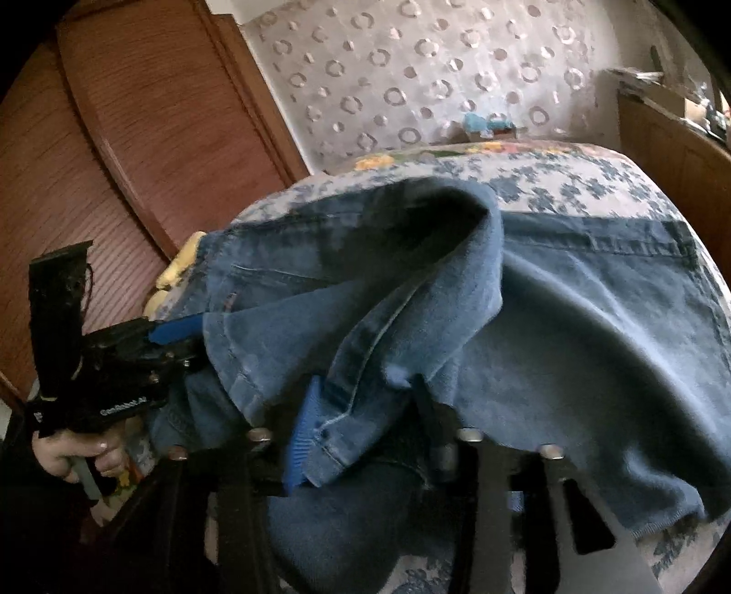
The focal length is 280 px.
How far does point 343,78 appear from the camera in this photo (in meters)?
1.469

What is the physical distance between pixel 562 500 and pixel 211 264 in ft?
1.135

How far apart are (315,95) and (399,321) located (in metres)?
2.245

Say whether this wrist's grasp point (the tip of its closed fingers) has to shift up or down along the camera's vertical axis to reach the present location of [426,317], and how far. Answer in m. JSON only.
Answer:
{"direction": "up", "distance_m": 0.035}

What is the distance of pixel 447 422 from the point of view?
0.080 meters

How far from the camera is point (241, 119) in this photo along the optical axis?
3.058ft

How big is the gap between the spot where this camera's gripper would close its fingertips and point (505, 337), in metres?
0.079

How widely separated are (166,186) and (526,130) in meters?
2.038

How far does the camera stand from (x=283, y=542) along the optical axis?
3.72 inches

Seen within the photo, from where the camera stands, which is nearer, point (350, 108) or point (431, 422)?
point (431, 422)

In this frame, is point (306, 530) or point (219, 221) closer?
point (306, 530)

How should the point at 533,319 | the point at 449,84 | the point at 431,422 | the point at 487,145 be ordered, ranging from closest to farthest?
the point at 431,422, the point at 533,319, the point at 487,145, the point at 449,84

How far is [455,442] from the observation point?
0.071 meters

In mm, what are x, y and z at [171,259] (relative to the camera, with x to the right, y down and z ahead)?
(-636, -177, 758)

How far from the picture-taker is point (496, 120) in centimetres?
139.4

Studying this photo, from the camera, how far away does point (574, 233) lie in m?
0.157

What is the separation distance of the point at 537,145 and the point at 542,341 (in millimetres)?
1302

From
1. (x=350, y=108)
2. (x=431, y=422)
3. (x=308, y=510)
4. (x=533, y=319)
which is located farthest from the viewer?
(x=350, y=108)

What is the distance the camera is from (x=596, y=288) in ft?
0.413

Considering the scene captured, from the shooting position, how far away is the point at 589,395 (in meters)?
0.098

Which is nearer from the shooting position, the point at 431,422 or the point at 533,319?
the point at 431,422

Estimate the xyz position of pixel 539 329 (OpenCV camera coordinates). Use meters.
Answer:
(0.094, 0.009, 0.130)

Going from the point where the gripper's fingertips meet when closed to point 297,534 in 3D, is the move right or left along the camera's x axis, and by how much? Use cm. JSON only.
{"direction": "left", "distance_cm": 3.2}

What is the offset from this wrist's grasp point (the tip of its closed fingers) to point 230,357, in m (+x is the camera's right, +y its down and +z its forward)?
(-0.081, -0.009, 0.024)

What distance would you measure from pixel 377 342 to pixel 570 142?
2.142 meters

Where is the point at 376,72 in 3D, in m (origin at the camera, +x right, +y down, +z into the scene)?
(0.087, -1.624, 1.387)

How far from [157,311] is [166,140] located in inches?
29.27
